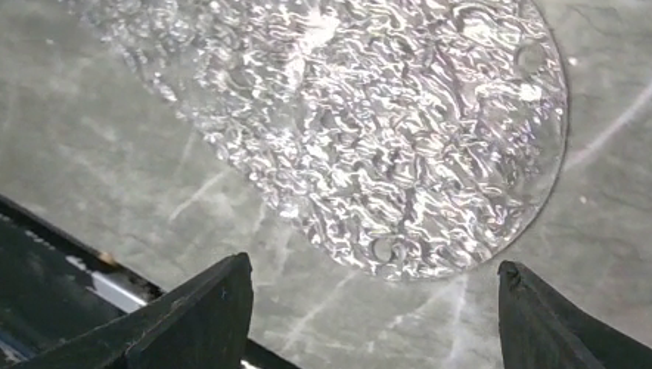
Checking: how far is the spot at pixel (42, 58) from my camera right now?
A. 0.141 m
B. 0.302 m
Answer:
B
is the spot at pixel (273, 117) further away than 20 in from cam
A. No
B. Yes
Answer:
A
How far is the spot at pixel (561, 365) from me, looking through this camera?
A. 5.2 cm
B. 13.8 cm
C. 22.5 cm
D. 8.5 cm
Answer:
D
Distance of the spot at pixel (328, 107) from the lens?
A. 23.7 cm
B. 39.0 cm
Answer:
A
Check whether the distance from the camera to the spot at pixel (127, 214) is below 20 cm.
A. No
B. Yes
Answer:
A
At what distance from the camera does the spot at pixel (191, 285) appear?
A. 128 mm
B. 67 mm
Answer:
A
